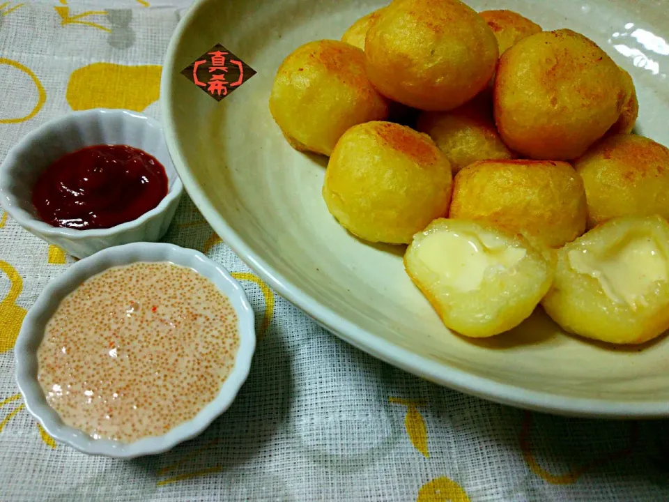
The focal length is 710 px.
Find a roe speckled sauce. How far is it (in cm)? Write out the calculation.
Position in the image: (138, 351)
Edge pixels: (44, 394), (231, 305)
Size in the image = sqrt((231 - 44)**2 + (394 - 305)**2) = 207 px
Physical size ~ 6.3 cm
Depth = focal length * physical size / size in the image = 710 * 6.3 / 207 = 21.6 cm
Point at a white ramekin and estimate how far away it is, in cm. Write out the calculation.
Position in the image: (70, 284)
Edge pixels: (20, 389), (248, 301)
Size in the image = sqrt((248 - 20)**2 + (389 - 301)**2) = 244 px
Physical size ~ 7.4 cm
Depth = focal length * physical size / size in the image = 710 * 7.4 / 244 = 21.5 cm
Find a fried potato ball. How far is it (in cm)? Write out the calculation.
Position in the image: (478, 275)
Edge pixels: (405, 253), (545, 293)
Size in the image = sqrt((545 - 405)**2 + (293 - 253)**2) = 146 px
Physical size ~ 3.9 cm
Depth = focal length * physical size / size in the image = 710 * 3.9 / 146 = 19.0 cm
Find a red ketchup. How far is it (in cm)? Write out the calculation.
Position in the image: (100, 187)
Edge pixels: (33, 199), (166, 176)
Size in the image = sqrt((166 - 33)**2 + (199 - 176)**2) = 135 px
Physical size ~ 4.7 cm
Depth = focal length * physical size / size in the image = 710 * 4.7 / 135 = 24.7 cm
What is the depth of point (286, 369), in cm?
22.4
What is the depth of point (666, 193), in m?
0.203
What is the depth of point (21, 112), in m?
0.287
